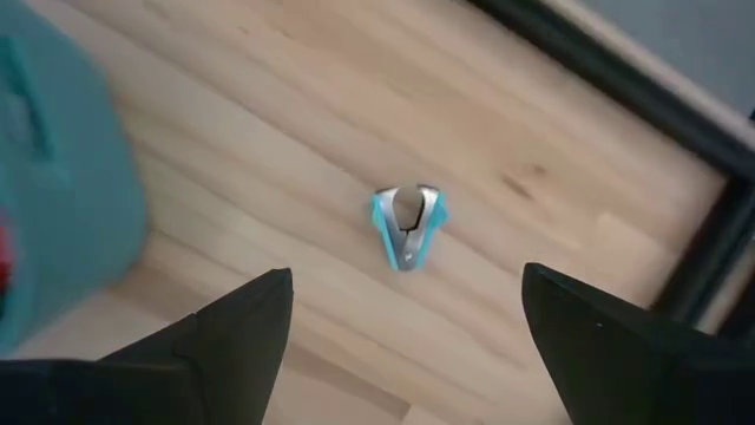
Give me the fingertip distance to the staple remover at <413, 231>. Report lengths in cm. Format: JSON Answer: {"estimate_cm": 13.5}
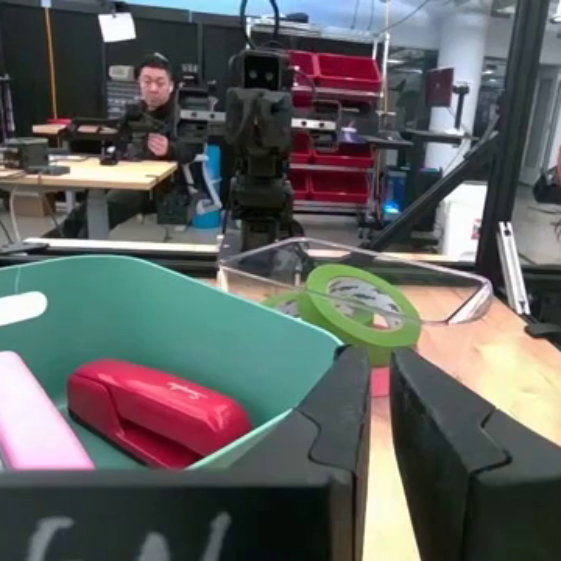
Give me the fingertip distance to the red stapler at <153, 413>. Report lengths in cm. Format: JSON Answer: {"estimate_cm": 26.9}
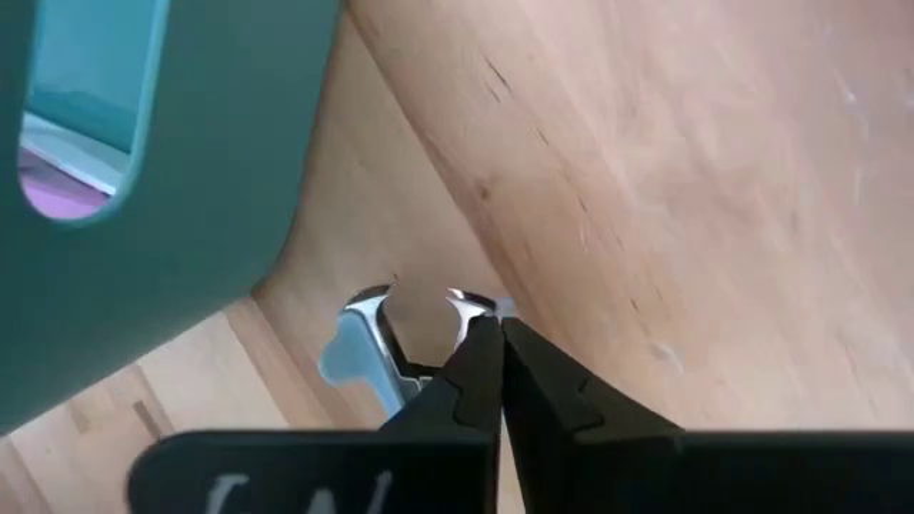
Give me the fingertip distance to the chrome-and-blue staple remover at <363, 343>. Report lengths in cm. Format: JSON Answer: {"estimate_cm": 5.4}
